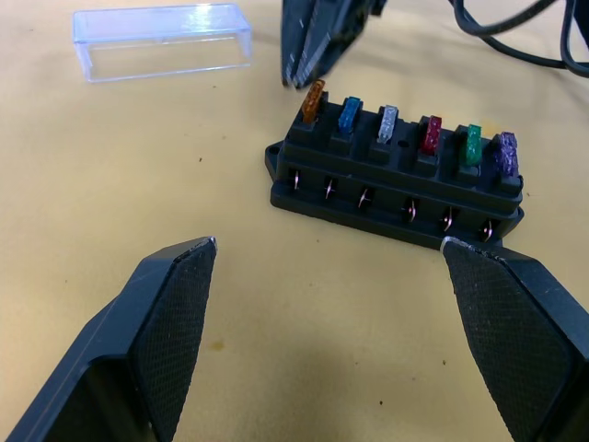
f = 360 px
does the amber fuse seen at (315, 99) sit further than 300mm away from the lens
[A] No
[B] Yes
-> A
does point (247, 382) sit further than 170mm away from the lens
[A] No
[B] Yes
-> A
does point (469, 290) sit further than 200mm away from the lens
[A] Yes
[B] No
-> B
